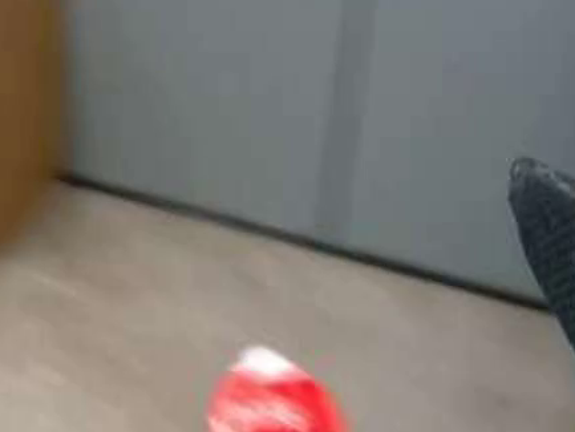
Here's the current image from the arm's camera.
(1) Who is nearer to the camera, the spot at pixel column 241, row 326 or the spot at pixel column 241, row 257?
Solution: spot at pixel column 241, row 326
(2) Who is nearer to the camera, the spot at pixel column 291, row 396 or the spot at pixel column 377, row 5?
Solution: spot at pixel column 291, row 396
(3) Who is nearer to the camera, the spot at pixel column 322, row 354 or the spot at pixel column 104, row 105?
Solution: spot at pixel column 322, row 354
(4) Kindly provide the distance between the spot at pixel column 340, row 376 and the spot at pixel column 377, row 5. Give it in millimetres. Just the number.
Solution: 457
